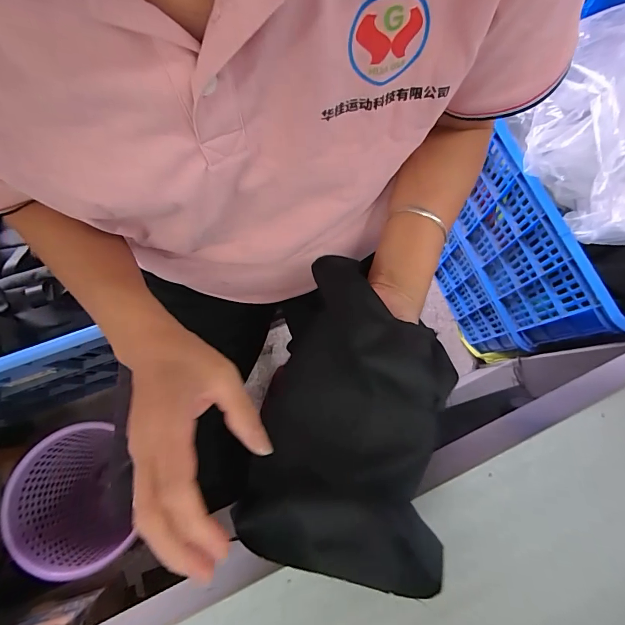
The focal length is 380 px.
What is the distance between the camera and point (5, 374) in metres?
0.717

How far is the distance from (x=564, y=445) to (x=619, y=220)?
0.319 meters

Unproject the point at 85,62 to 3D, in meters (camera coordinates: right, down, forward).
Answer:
(-0.104, -0.116, 0.179)

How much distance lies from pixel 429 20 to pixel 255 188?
14.9cm

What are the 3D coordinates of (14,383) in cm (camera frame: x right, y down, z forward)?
(-57.0, 13.2, 79.8)

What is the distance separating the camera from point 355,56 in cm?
19.8

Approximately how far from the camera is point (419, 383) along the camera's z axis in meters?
0.281

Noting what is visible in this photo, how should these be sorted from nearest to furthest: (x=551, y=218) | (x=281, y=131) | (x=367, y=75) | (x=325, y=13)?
(x=325, y=13) → (x=367, y=75) → (x=281, y=131) → (x=551, y=218)

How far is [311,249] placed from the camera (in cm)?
38.5

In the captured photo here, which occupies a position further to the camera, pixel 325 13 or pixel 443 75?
pixel 443 75

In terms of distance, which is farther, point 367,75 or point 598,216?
point 598,216

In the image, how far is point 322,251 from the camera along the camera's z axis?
39.4 cm

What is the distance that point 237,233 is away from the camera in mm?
336

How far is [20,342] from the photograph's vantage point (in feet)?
2.378

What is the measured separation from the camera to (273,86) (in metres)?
0.204

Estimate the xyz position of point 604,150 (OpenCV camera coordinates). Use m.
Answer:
(0.408, -0.226, 0.495)

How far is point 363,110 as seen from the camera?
226mm

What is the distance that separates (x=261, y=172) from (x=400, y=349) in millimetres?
164

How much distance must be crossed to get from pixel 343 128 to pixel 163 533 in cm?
26.0

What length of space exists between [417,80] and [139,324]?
0.257 meters

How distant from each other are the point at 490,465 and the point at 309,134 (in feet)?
1.113

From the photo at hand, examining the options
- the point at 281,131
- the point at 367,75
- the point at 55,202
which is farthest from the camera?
the point at 55,202
